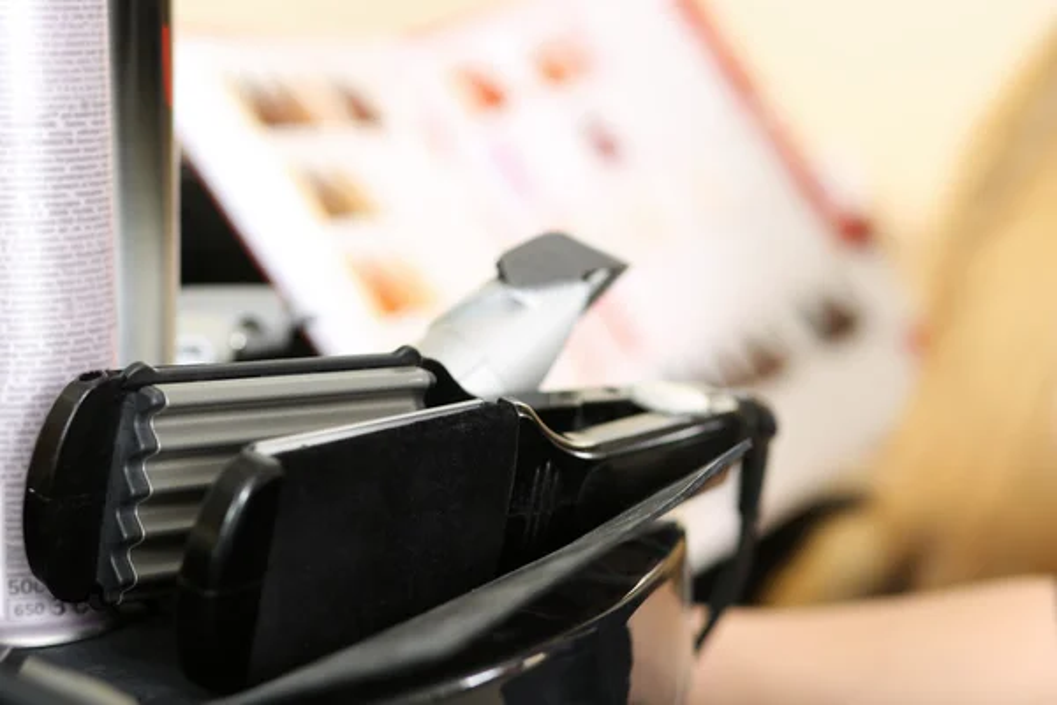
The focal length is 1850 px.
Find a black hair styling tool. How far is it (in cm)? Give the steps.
Position in the image: (208, 415)
Opposite edges: (23, 526), (620, 267)
Apparent size = sqrt((620 - 23)^2 + (526 - 267)^2) = 651 px
Real size ≈ 16.5 cm
Depth = focal length * real size / apparent size = 1850 * 16.5 / 651 = 46.9 cm
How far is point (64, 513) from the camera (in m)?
0.46
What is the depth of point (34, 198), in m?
0.48
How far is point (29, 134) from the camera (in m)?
0.48
